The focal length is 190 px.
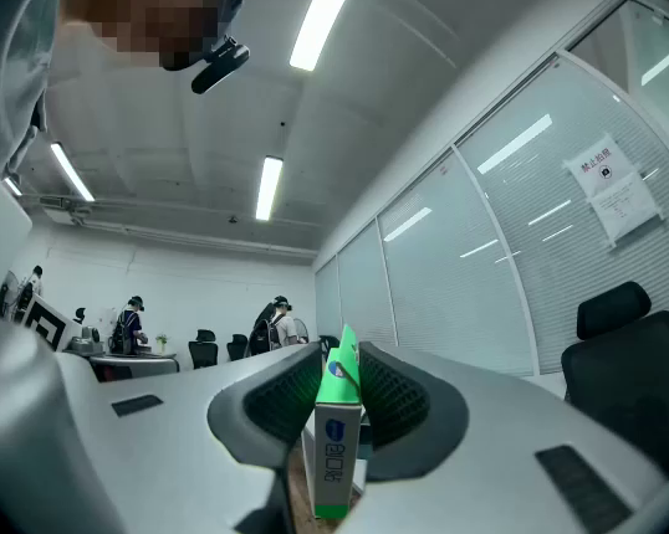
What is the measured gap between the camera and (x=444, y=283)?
4.516ft

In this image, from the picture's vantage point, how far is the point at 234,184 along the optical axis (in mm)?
3435

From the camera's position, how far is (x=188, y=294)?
11.257ft

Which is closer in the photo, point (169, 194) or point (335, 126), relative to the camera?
point (335, 126)

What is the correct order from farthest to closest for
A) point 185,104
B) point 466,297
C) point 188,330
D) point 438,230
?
point 188,330 → point 185,104 → point 438,230 → point 466,297

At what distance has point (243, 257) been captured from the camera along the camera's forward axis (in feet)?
13.301

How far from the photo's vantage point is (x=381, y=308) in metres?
2.075

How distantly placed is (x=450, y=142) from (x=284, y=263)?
3.907 metres

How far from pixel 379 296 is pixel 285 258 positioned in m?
2.861

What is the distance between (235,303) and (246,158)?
2.913 metres

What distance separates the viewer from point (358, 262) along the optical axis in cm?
261.0

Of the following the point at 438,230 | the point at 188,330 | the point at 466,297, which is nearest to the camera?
the point at 466,297

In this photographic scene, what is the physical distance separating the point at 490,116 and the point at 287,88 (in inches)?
96.28

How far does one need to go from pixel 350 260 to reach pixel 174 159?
3817 mm

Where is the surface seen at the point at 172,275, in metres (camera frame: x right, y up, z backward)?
(-3.563, -0.258, -3.409)

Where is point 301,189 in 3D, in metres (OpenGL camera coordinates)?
(-0.682, 1.585, -3.606)

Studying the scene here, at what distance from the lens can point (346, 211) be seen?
10.155ft

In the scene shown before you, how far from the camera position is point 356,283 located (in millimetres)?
2621

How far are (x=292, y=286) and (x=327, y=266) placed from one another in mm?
1067

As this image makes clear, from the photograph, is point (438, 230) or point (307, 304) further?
point (307, 304)

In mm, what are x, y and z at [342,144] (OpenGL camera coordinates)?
(129, 1973, -2655)

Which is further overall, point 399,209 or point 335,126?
point 335,126

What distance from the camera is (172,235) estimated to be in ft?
10.186
